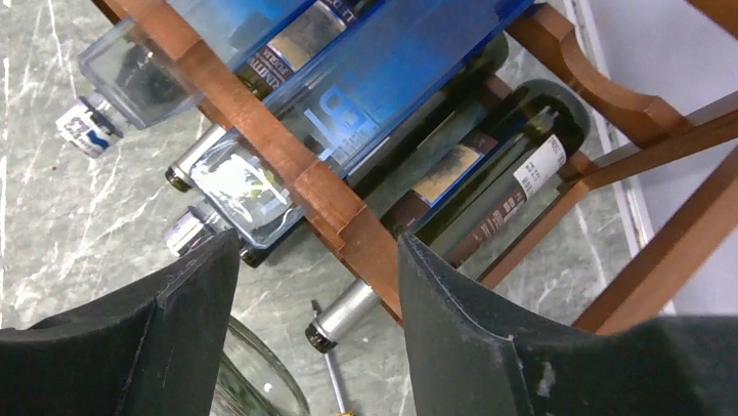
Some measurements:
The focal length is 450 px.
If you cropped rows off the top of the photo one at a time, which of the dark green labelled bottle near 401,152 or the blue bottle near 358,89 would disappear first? the blue bottle
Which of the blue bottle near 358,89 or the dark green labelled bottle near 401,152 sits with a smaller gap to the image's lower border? the dark green labelled bottle
